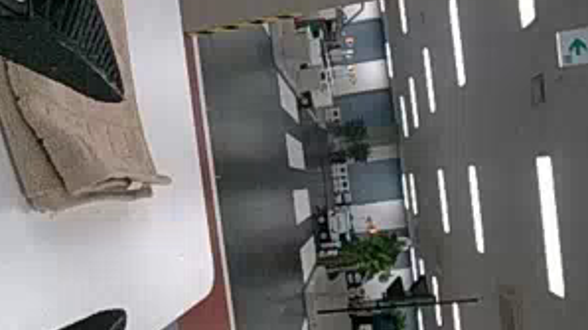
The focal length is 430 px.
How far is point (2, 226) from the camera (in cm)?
28.5
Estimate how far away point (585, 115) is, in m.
3.08
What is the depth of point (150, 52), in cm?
52.9
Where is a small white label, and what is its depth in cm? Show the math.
Location: (577, 40)
Edges: (575, 30), (579, 63)
Apparent size = √((579 - 575)² + (63 - 30)²) = 33 px
Real size ≈ 21.6 cm
Distance = focal length × real size / apparent size = 430 × 21.6 / 33 = 281.5 cm
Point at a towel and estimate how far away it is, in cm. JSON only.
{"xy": [75, 139], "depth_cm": 29.0}
